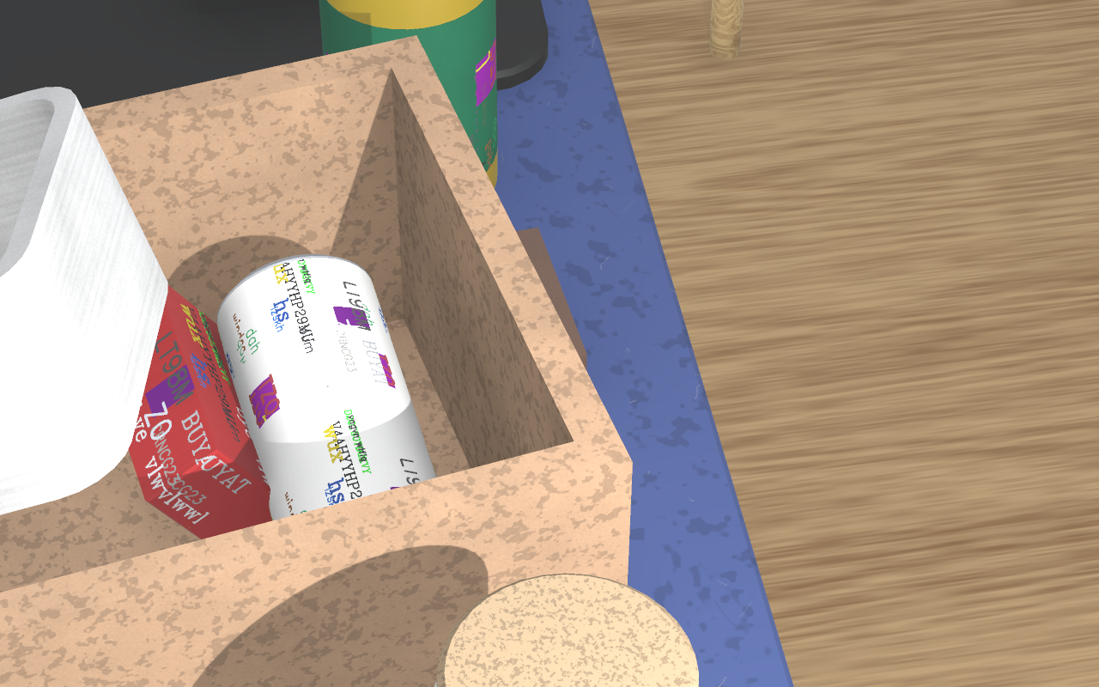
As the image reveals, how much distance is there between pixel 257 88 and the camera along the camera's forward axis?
84.4cm

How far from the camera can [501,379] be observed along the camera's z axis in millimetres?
807

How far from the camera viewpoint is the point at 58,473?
0.71 metres

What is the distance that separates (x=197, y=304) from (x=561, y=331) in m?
0.18

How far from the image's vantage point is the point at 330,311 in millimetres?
828

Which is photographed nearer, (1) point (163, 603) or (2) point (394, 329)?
(1) point (163, 603)

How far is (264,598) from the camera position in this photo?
2.356 feet

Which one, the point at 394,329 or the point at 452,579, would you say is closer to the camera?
the point at 452,579

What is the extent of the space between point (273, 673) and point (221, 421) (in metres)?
0.10

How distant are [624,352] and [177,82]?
0.22 m

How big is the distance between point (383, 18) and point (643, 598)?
1.015 feet

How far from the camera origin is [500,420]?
0.82 meters

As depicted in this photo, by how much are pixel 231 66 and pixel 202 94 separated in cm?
18.3

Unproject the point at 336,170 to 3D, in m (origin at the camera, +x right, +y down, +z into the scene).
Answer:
(-0.072, -0.058, 0.875)

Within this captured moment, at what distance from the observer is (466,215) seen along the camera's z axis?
80.2 centimetres

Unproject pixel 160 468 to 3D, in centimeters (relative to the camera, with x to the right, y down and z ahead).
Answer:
(-11.9, 3.8, 79.8)

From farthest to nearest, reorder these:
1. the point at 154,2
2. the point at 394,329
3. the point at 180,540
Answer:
the point at 154,2
the point at 394,329
the point at 180,540

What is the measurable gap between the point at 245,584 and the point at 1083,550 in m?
1.33

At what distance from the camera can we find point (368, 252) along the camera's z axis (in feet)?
2.98

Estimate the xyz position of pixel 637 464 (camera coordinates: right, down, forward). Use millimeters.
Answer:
(30, 41, 892)

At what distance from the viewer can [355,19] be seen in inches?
35.66

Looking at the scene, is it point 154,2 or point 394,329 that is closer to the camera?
point 394,329

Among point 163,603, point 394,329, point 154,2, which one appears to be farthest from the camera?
point 154,2
